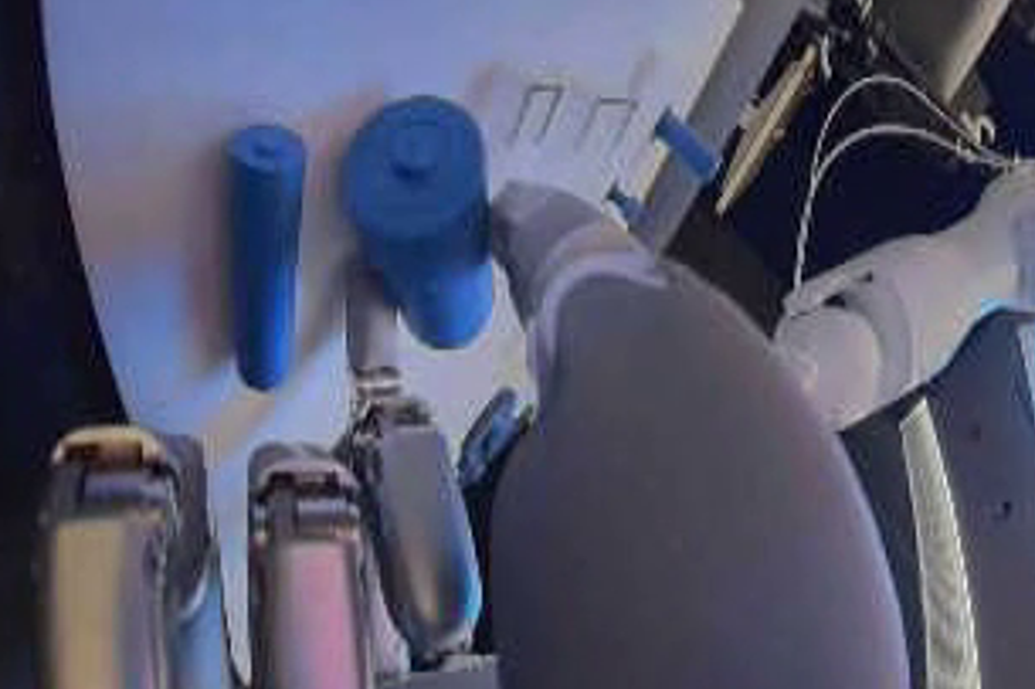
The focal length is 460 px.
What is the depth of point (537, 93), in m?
0.127
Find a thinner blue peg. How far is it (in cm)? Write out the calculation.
Position in the image: (259, 252)
Endpoints: (264, 127), (264, 388)
Apparent size = 388 - 127 = 261 px
Physical size ≈ 5.0 cm
Depth = focal length × physical size / apparent size = 460 × 5.0 / 261 = 8.8 cm
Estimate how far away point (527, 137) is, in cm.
14.1
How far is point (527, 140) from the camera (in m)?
0.142
